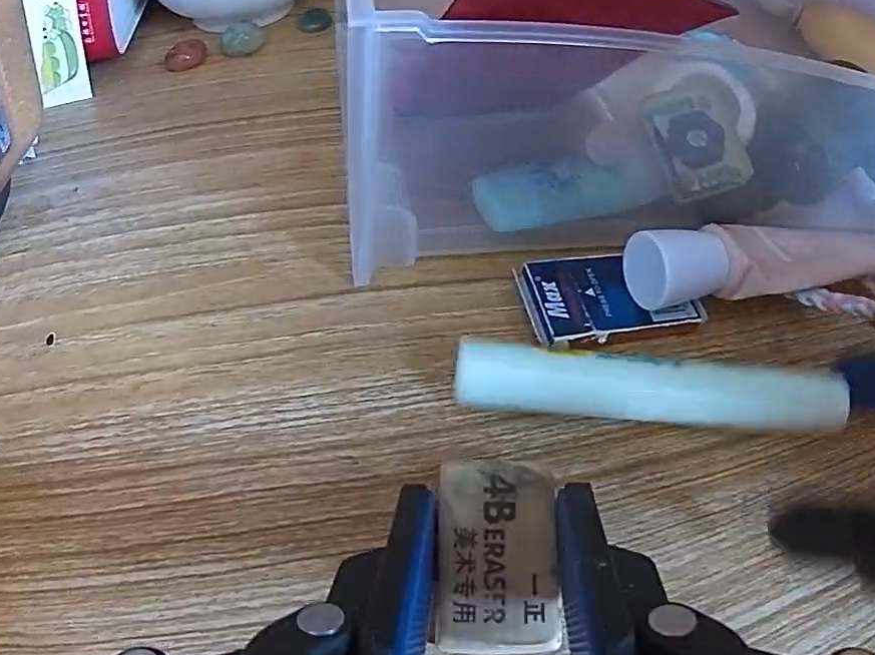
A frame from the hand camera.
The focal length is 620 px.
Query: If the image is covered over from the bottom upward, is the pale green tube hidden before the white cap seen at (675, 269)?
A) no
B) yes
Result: B
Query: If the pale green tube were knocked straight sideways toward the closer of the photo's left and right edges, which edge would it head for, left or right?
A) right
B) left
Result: A
